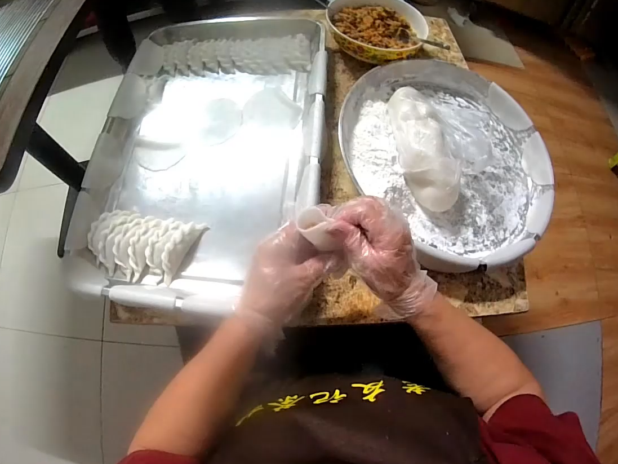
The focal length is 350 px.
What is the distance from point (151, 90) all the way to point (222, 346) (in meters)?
0.531

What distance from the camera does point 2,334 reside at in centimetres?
88.0

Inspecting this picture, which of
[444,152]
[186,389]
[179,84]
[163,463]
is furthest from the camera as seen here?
[179,84]

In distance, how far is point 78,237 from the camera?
1.596ft

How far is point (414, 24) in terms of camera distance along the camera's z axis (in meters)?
0.618

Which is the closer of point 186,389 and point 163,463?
point 163,463

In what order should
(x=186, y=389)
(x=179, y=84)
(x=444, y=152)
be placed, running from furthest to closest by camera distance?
(x=179, y=84)
(x=444, y=152)
(x=186, y=389)

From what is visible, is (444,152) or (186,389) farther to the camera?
(444,152)

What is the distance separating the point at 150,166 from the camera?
56.5 cm

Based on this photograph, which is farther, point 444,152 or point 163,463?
point 444,152

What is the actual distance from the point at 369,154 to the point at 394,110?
104 mm

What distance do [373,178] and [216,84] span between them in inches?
14.25

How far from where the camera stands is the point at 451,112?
581mm

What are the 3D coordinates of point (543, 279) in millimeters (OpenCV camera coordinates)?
(837, 146, 1009)

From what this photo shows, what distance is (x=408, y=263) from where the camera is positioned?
1.141 feet

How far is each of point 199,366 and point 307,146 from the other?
378 millimetres

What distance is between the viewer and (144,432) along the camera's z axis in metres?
0.293

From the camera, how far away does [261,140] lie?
1.880ft

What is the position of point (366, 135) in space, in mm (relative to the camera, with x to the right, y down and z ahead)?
(96, -157, 545)

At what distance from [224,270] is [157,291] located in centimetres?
11.7

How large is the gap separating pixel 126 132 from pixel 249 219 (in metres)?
0.310

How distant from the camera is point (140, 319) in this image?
479mm

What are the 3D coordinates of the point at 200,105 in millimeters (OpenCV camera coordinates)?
(-199, -243, 602)
